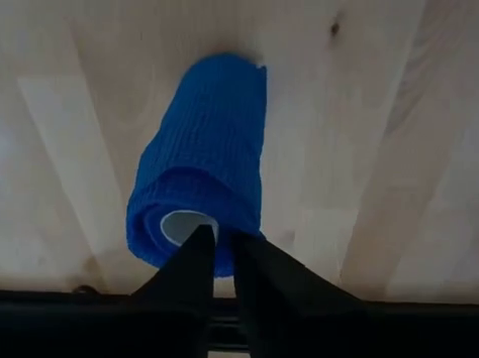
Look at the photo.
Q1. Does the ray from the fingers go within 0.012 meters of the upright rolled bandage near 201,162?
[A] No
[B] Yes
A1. [A] No

